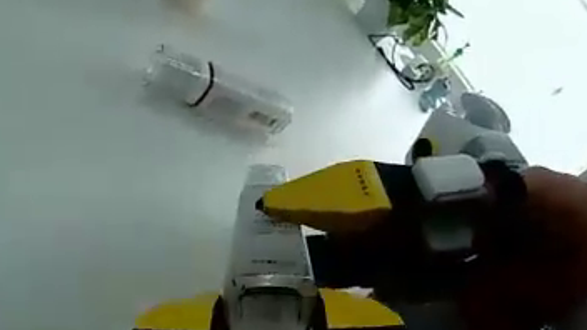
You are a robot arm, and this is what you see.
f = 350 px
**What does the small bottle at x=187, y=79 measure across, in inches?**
It measures about 1.4 inches.

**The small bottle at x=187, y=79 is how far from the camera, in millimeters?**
The small bottle at x=187, y=79 sits about 237 millimeters away.

